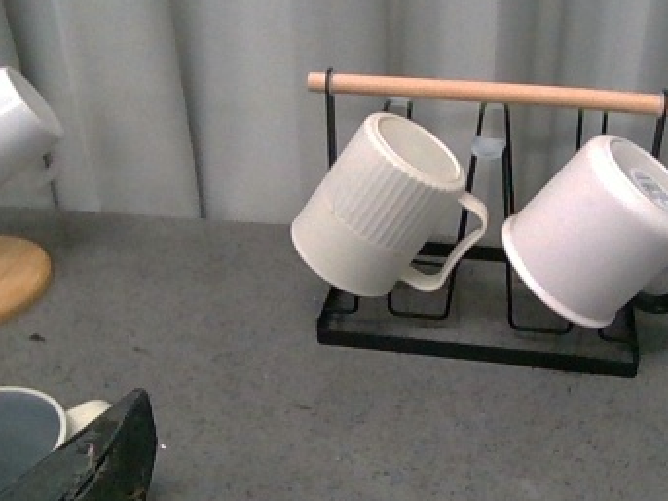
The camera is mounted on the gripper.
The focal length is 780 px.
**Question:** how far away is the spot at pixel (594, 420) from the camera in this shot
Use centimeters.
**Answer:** About 48.4 centimeters.

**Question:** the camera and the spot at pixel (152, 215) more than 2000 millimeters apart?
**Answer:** No.

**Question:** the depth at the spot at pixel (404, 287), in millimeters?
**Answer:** About 605 millimeters.

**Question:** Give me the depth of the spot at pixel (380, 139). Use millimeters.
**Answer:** About 474 millimeters.

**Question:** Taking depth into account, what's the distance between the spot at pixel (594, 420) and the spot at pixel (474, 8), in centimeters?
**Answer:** About 31.6 centimeters.

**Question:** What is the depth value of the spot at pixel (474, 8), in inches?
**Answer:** About 23.0 inches.

